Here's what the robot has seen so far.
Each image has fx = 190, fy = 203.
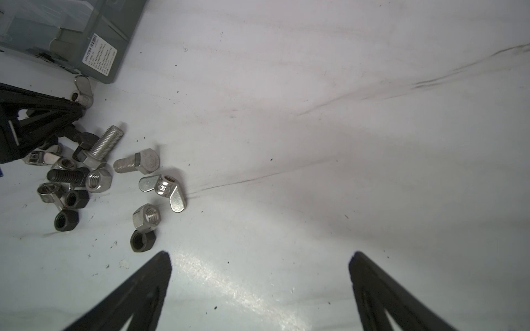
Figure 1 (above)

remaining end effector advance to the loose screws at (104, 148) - 142 millimetres.
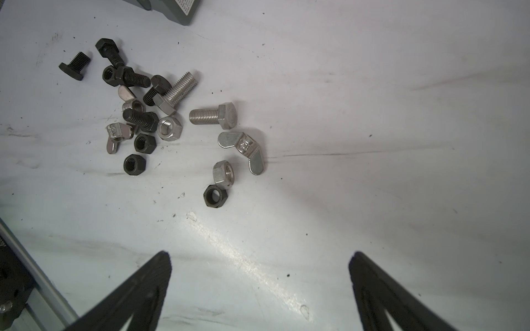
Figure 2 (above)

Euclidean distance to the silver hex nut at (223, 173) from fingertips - 93 millimetres.
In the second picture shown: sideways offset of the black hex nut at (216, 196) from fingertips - Left 43 millimetres.
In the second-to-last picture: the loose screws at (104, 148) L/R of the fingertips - Left.
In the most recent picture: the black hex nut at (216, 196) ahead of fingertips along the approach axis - 98 millimetres.
